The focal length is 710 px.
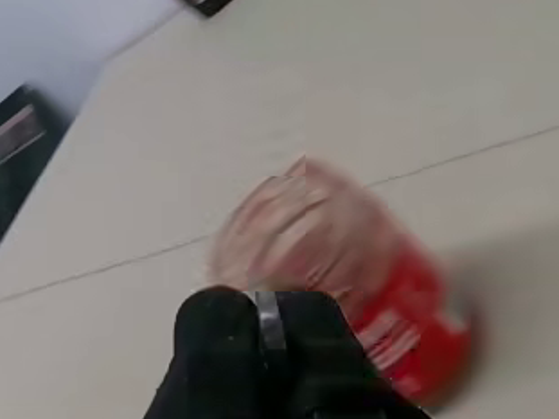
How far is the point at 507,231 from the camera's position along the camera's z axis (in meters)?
0.278

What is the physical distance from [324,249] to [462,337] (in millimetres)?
56

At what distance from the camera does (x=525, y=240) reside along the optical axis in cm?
27.0

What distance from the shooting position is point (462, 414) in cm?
23.8

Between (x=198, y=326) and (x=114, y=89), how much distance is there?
2.551ft

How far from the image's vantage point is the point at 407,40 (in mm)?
425

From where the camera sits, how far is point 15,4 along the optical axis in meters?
0.877

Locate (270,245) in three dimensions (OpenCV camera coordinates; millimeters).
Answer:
(-3, 12, 228)

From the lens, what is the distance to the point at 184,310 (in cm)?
9.2

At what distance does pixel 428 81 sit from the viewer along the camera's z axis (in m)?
0.382

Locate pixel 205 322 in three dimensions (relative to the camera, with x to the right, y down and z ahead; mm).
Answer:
(-9, 14, 85)

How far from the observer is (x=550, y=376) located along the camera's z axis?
0.744ft

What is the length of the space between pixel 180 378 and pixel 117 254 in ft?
1.513

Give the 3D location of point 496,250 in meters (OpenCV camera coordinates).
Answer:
(0.079, 0.016, 0.275)

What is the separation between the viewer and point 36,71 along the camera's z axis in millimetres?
972

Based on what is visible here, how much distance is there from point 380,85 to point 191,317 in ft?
1.120
